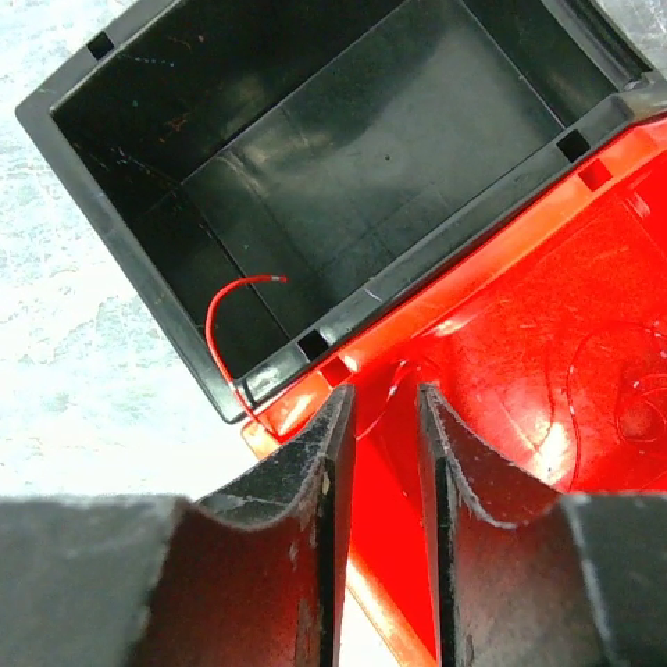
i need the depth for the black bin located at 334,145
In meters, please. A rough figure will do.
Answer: ~0.23 m
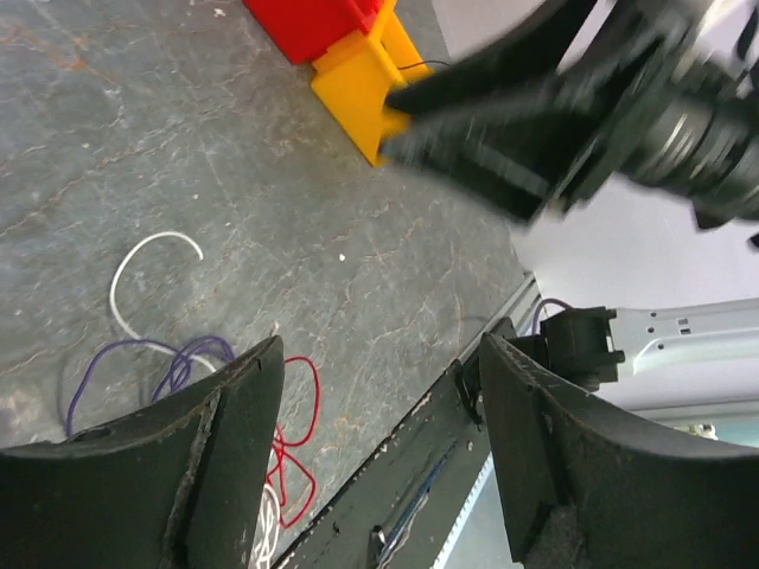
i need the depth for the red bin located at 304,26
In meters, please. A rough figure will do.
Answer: ~0.36 m
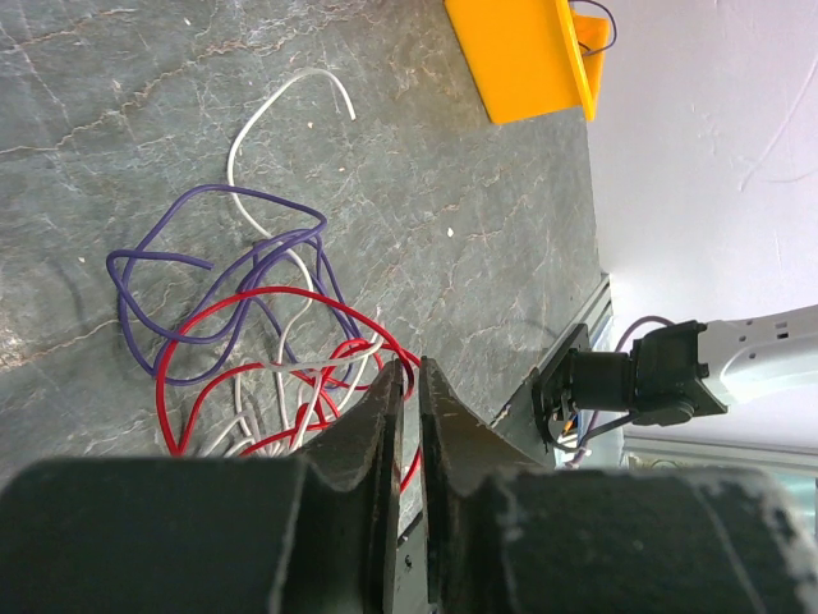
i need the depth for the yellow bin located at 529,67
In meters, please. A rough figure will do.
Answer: ~0.34 m
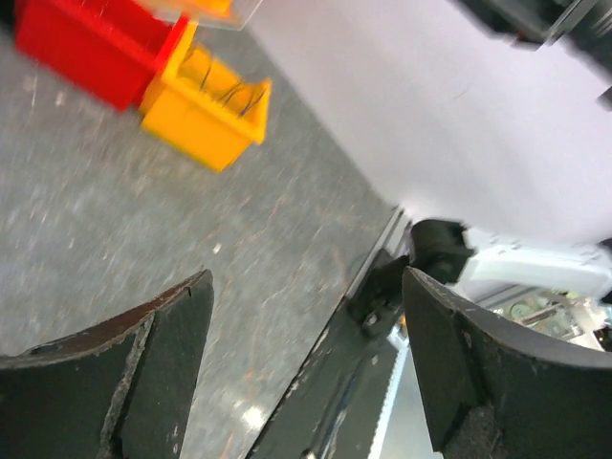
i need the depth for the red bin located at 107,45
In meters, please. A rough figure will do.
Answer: ~0.34 m
